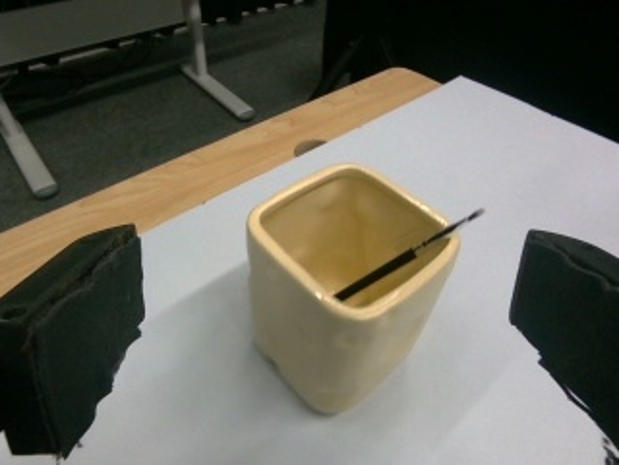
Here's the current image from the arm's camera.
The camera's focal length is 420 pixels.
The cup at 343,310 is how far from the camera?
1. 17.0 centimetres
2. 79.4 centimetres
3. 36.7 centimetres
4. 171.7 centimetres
1
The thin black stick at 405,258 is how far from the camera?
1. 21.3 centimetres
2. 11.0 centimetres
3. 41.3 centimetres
1
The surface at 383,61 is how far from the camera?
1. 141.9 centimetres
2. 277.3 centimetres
1
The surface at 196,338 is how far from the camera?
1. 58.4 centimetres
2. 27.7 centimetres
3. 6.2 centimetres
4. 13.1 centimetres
2
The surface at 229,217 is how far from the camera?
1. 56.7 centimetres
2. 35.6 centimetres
2
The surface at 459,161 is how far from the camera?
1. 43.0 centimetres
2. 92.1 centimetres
1
